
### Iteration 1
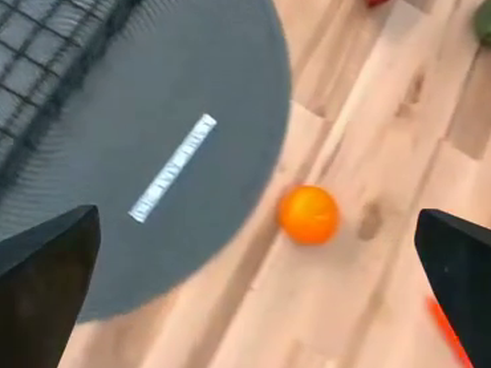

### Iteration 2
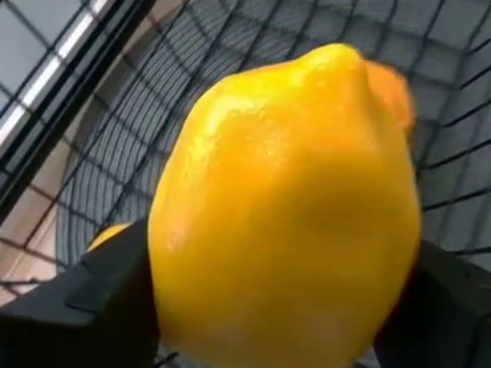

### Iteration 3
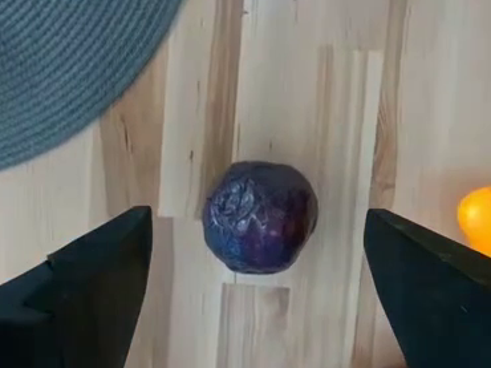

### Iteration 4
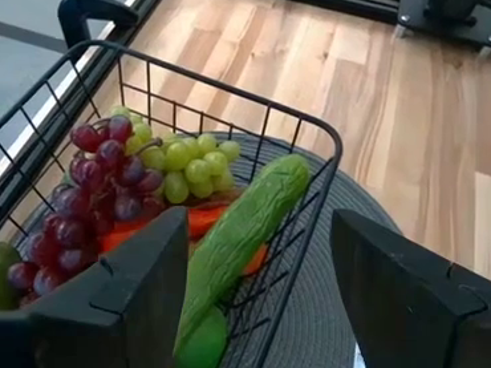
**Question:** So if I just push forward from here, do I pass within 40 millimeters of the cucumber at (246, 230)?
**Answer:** no

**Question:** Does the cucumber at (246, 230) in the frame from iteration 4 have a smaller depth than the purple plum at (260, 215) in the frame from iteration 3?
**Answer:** no

